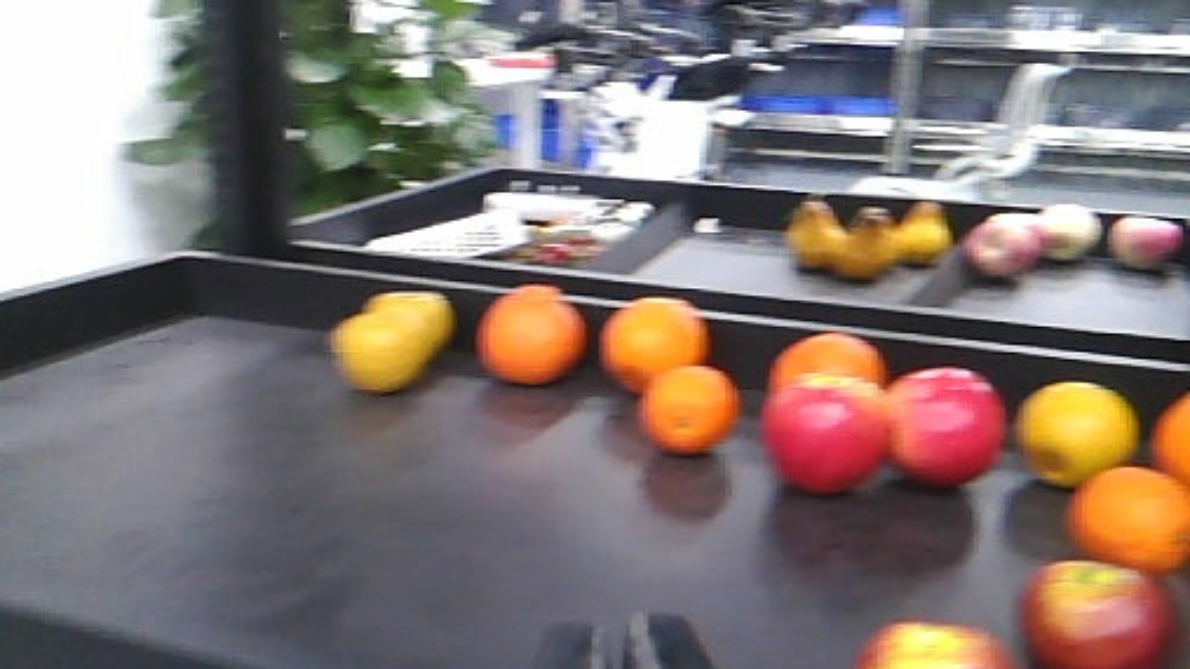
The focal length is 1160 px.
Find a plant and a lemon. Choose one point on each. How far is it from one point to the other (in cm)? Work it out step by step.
Plant: pixel (386, 116), depth ≈ 257.4 cm
Lemon: pixel (1078, 428), depth ≈ 88.8 cm
Gap in the image plane ≈ 108.8 cm
Depth gap = 257.4 − 88.8 = 168.6 cm
Distance = √(gap in the image plane² + depth gap²) = √(108.8² + 168.6²) = 200.7 cm
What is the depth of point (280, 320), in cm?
130.5
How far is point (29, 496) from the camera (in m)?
0.837
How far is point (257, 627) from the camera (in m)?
0.673
